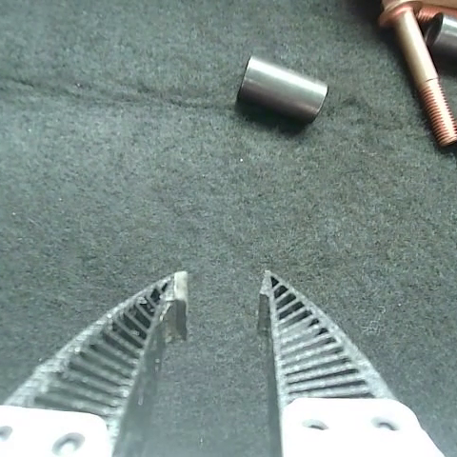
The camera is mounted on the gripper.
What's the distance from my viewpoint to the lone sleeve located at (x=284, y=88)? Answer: About 0.168 metres
